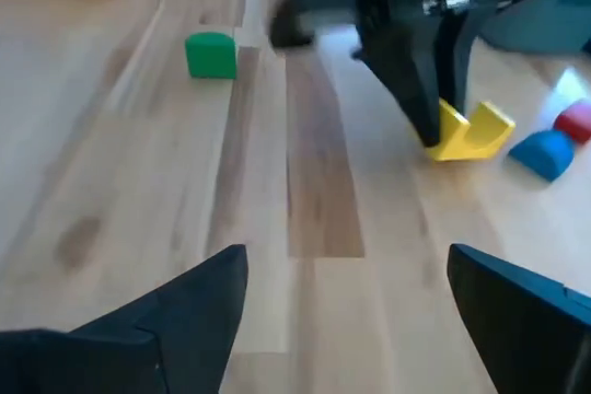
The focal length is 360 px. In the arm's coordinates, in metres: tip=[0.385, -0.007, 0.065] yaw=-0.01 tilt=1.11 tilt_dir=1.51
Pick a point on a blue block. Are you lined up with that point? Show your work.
Blue block: pixel (544, 152)
Going straight down, the gripper lands at: (324, 348)
Error right in the image ≈ 0.162 m
Error up in the image ≈ 0.142 m
Image right, in the arm's axes = (cos(yaw), sin(yaw)) = (cos(-0.01), sin(-0.01)) = (1.000, -0.010)
Image up, in the arm's axes = (-sin(yaw), cos(yaw)) = (0.010, 1.000)
Move = error right * image right + error up * image up = 0.162 * (1.000, -0.010) + 0.142 * (0.010, 1.000) = (0.163, 0.140) m
Goal = tip + move = (0.385, -0.007) + (0.163, 0.140) = (0.548, 0.133) m
Length of the move = sqrt(0.163^2 + 0.140^2) = 0.215 m
Lined up (within 0.02 m)? 0.215 >= 0.02, so no
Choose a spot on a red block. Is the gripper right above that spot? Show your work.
Red block: pixel (582, 119)
Going straight down, the gripper lands at: (324, 348)
Error right in the image ≈ 0.211 m
Error up in the image ≈ 0.184 m
Image right, in the arm's axes = (cos(yaw), sin(yaw)) = (cos(-0.01), sin(-0.01)) = (1.000, -0.010)
Image up, in the arm's axes = (-sin(yaw), cos(yaw)) = (0.010, 1.000)
Move = error right * image right + error up * image up = 0.211 * (1.000, -0.010) + 0.184 * (0.010, 1.000) = (0.213, 0.182) m
Goal = tip + move = (0.385, -0.007) + (0.213, 0.182) = (0.598, 0.175) m
Length of the move = sqrt(0.213^2 + 0.182^2) = 0.280 m
Lined up (within 0.02 m)? 0.280 >= 0.02, so no
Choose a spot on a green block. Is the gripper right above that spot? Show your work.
Green block: pixel (210, 47)
Going straight down, the gripper lands at: (324, 348)
Error right in the image ≈ -0.092 m
Error up in the image ≈ 0.211 m
Image right, in the arm's axes = (cos(yaw), sin(yaw)) = (cos(-0.01), sin(-0.01)) = (1.000, -0.010)
Image up, in the arm's axes = (-sin(yaw), cos(yaw)) = (0.010, 1.000)
Move = error right * image right + error up * image up = -0.092 * (1.000, -0.010) + 0.211 * (0.010, 1.000) = (-0.090, 0.212) m
Goal = tip + move = (0.385, -0.007) + (-0.090, 0.212) = (0.295, 0.205) m
Length of the move = sqrt((-0.090)^2 + 0.212^2) = 0.230 m
Lined up (within 0.02 m)? 0.230 >= 0.02, so no
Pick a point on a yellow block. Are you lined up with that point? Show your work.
Yellow block: pixel (461, 143)
Going straight down, the gripper lands at: (324, 348)
Error right in the image ≈ 0.090 m
Error up in the image ≈ 0.129 m
Image right, in the arm's axes = (cos(yaw), sin(yaw)) = (cos(-0.01), sin(-0.01)) = (1.000, -0.010)
Image up, in the arm's axes = (-sin(yaw), cos(yaw)) = (0.010, 1.000)
Move = error right * image right + error up * image up = 0.090 * (1.000, -0.010) + 0.129 * (0.010, 1.000) = (0.091, 0.128) m
Goal = tip + move = (0.385, -0.007) + (0.091, 0.128) = (0.476, 0.121) m
Length of the move = sqrt(0.091^2 + 0.128^2) = 0.157 m
Lined up (within 0.02 m)? 0.157 >= 0.02, so no
